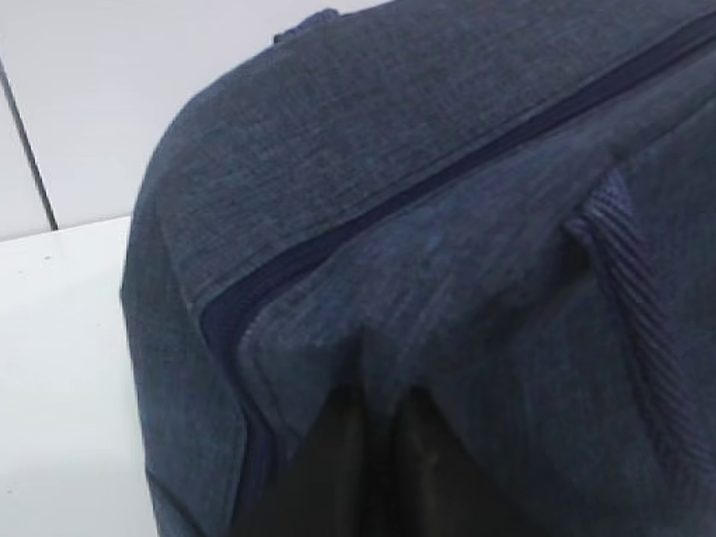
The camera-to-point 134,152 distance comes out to 45.0 centimetres.
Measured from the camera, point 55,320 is 36.8 centimetres away.
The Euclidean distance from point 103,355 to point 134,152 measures 15.9 centimetres.
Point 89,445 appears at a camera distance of 30.1 centimetres.
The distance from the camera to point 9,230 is 43.4 centimetres.
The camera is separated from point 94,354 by 34.7 centimetres.
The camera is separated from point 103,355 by 34.6 centimetres.
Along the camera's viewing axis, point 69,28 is 38.5 centimetres out.
